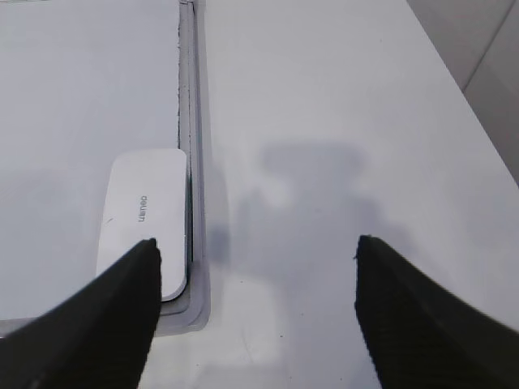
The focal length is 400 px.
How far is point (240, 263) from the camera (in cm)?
32.3
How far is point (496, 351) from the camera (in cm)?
6.6
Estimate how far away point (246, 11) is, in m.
0.53
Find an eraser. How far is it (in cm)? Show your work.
Position in the image: (143, 219)
Opposite edges: (101, 223), (186, 225)
Size in the image = sqrt((186 - 101)^2 + (225 - 223)^2) = 85 px
Real size: about 6.3 cm
Distance from the camera = focal length * real size / size in the image = 400 * 6.3 / 85 = 29.6 cm
